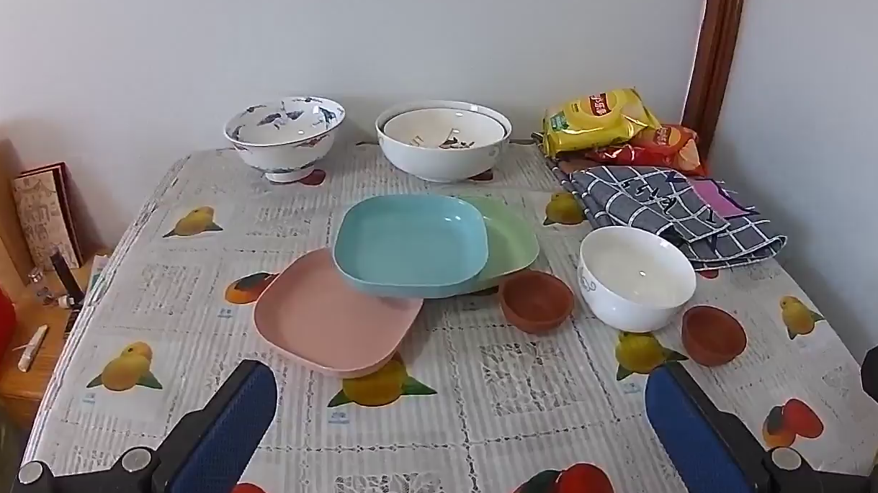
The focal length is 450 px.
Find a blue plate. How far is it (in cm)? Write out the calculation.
Location: (399, 246)
Endpoints: (333, 246), (487, 246)
Size in the image = 487 - 333 = 154 px
Real size: about 14.5 cm
Depth = focal length * real size / size in the image = 450 * 14.5 / 154 = 42.4 cm
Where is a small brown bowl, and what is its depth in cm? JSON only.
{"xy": [711, 334], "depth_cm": 38.6}
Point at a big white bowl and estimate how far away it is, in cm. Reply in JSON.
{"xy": [291, 149], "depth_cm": 53.2}
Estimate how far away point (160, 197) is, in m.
0.55
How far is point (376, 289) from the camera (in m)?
0.36
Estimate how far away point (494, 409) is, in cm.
33.7
